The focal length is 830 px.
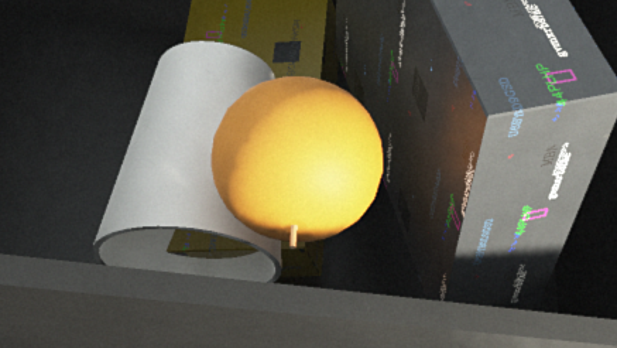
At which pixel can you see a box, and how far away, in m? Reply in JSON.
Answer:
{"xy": [465, 68], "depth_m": 0.303}

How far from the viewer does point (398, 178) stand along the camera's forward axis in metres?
0.433

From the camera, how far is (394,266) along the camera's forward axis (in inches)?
20.17

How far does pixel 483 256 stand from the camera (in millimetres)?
365

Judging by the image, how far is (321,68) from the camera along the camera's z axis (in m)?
0.492

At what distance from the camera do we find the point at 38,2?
0.570m

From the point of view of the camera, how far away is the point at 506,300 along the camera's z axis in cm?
40.6

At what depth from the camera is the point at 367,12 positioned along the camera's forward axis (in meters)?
0.431
